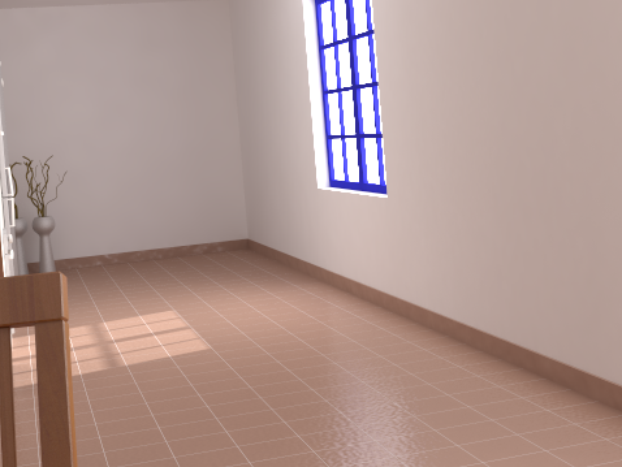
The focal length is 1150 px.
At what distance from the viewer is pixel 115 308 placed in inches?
331

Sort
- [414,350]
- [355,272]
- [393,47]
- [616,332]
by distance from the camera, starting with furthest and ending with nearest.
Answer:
[355,272], [393,47], [414,350], [616,332]

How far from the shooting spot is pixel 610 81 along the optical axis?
423 centimetres

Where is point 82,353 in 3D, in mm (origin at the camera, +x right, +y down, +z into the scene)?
(-1290, 672, 6807)

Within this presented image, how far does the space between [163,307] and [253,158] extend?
3.09 m

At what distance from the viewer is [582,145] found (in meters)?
4.52

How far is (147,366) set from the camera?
246 inches

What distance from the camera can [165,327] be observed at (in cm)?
743

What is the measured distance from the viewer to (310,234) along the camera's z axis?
9.13m

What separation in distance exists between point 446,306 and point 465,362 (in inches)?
28.5

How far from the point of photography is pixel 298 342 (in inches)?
255

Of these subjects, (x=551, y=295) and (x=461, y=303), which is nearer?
(x=551, y=295)

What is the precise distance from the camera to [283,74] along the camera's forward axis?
31.1 feet

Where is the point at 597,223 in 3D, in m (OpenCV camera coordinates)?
(1.13, -0.04, 4.47)

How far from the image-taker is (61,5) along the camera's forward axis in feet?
36.3

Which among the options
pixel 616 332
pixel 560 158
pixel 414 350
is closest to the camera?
pixel 616 332

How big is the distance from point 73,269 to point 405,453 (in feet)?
24.5

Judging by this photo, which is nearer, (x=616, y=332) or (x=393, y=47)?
(x=616, y=332)

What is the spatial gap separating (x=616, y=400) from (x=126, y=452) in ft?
6.24

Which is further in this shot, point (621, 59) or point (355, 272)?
point (355, 272)

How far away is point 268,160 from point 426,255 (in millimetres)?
4081

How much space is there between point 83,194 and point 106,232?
420 millimetres

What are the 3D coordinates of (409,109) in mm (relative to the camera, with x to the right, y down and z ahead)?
(558, -702, 6517)
